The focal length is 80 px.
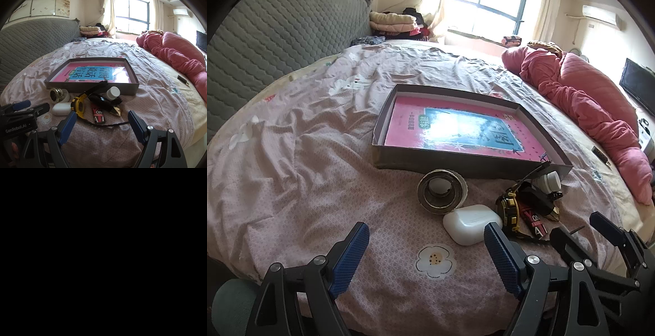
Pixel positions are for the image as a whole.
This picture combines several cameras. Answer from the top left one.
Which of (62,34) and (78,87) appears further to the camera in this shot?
(62,34)

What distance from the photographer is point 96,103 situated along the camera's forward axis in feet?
0.616

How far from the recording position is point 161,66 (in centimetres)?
43.5

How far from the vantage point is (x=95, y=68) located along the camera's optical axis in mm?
336

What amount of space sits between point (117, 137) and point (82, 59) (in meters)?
0.386

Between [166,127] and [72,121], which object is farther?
[166,127]

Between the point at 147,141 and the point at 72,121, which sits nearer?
the point at 147,141

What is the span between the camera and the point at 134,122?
85 millimetres

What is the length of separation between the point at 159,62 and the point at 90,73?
0.575m

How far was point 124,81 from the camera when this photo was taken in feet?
0.830

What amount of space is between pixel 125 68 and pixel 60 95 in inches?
10.96

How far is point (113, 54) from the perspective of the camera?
518 mm

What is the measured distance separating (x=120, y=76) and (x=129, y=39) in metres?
2.871

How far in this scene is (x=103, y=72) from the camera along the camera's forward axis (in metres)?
0.304

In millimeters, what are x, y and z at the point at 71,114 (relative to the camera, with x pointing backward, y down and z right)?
(-101, 33, -43)

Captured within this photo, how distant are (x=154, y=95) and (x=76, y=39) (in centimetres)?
157.3

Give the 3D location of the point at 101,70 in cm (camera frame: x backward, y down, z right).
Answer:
(-32.2, -8.2, -0.6)

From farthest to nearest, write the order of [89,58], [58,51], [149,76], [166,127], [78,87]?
1. [58,51]
2. [89,58]
3. [149,76]
4. [78,87]
5. [166,127]

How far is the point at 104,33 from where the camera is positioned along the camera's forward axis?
6.242 ft

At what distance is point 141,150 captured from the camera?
4.08 inches

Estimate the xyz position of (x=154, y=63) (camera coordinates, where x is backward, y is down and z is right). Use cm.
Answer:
(-45.2, -19.1, 36.5)

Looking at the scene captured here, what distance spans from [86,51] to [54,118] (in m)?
0.573

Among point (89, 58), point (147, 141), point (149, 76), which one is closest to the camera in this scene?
point (147, 141)
